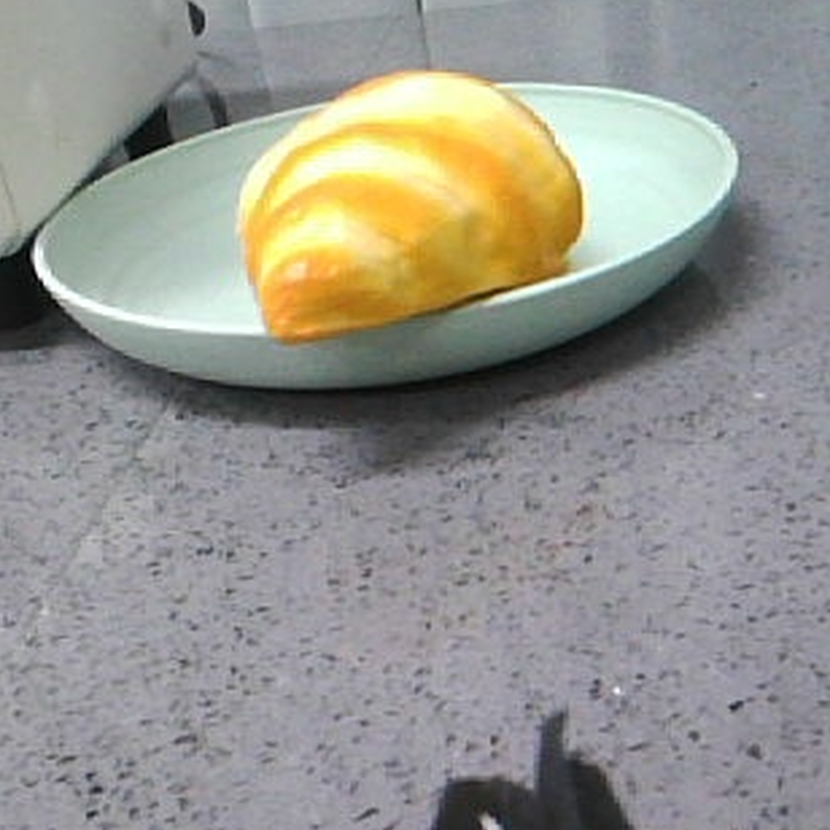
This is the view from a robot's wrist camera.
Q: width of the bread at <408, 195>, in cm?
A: 7.8 cm.
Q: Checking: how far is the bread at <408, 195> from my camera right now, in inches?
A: 11.1 in.
